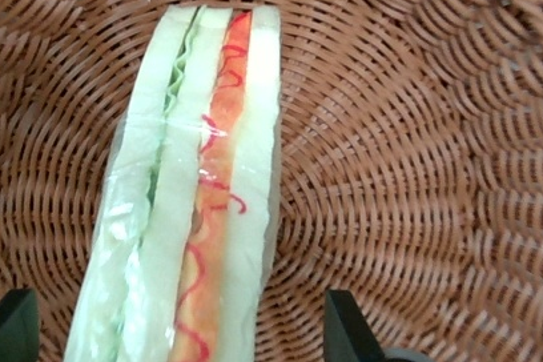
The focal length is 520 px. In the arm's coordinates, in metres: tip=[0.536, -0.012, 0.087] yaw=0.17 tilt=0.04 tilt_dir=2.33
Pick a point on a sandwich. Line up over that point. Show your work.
Sandwich: at (193, 236)
Spot straight below the gripper: (184, 301)
Error right in the image: about 0.004 m
Error up in the image: about 0.026 m
Image right, in the arm's axes = (cos(yaw), sin(yaw)) = (cos(0.17), sin(0.17)) = (0.986, 0.169)
Image up, in the arm's axes = (-sin(yaw), cos(yaw)) = (-0.169, 0.986)
Move = error right * image right + error up * image up = 0.004 * (0.986, 0.169) + 0.026 * (-0.169, 0.986) = (0.000, 0.026) m
Goal = tip + move = (0.536, -0.012) + (0.000, 0.026) = (0.536, 0.014) m
Length of the move = sqrt(0.000^2 + 0.026^2) = 0.026 m
Lined up to begin with (within 0.02 m)? 0.026 >= 0.02, so no
